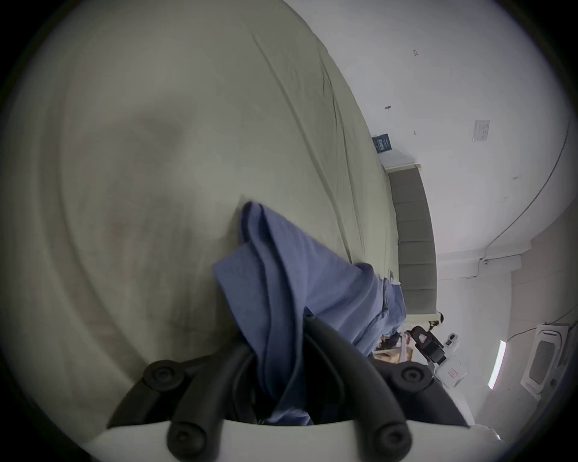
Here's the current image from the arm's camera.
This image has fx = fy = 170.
Question: What is the Euclidean distance between point [188, 175] and point [293, 92], in centimetres? Tell me briefly.
Answer: Taking depth into account, point [188, 175] and point [293, 92] are 15.2 cm apart.

Question: Is point [411, 119] at a shallower depth than point [223, 105]? (yes/no)
Answer: No

Question: need distance point [420, 166] to point [411, 119]
In centimetres, please. Tell me briefly.
Answer: In the real scene, point [420, 166] and point [411, 119] are separated by 47.6 cm, point to point.

